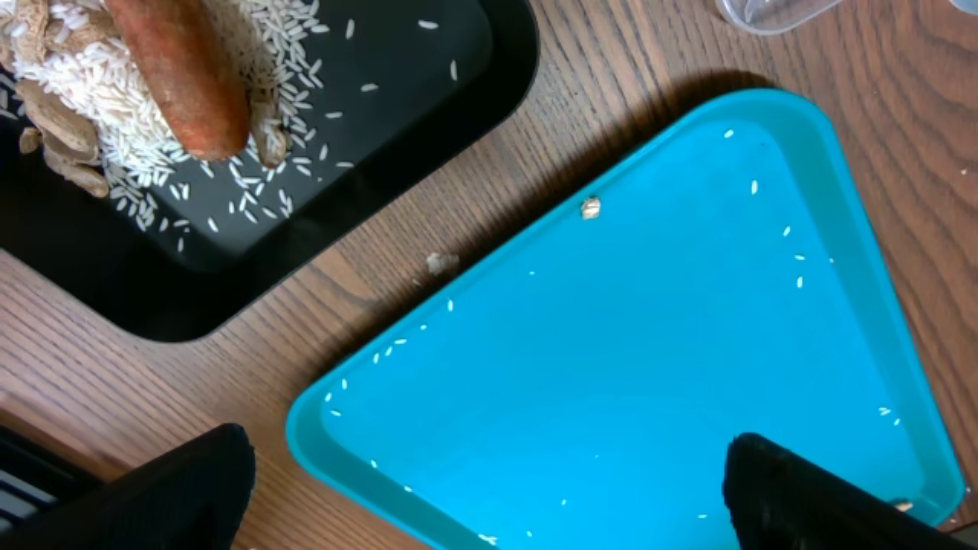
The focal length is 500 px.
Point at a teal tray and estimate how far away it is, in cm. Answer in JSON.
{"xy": [670, 326], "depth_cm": 26.3}
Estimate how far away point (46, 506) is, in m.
0.254
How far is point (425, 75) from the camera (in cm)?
18.8
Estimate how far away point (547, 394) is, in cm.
27.9
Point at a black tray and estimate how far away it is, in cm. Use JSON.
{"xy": [164, 292], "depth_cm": 20.6}
